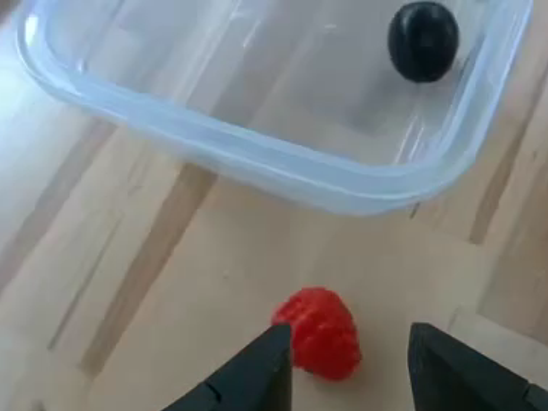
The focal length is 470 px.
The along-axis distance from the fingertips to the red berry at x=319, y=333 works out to 19 millimetres.
